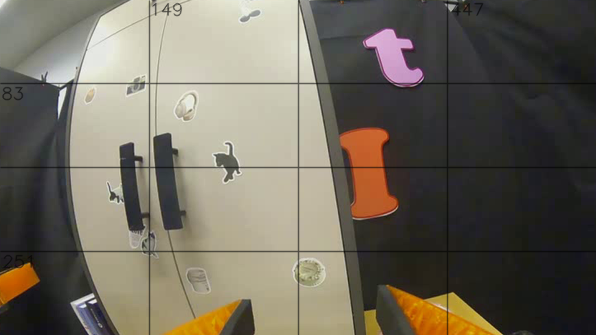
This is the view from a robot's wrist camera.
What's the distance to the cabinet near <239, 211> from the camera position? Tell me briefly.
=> About 33.9 centimeters from the camera.
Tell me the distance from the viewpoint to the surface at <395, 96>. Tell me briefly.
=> The surface at <395, 96> sits about 82.3 centimeters away.
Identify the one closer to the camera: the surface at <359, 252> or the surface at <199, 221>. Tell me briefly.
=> Going with the surface at <199, 221>.
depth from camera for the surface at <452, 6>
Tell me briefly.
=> 85.1 centimeters, roughly.
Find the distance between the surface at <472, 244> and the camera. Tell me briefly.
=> The camera is 73.6 centimeters from the surface at <472, 244>.
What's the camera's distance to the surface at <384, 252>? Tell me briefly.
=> The depth is 79.8 centimeters.
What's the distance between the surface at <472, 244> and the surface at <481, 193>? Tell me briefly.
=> It comes to 20.6 centimeters.
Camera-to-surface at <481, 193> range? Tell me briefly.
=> Somewhere near 74.2 centimeters.
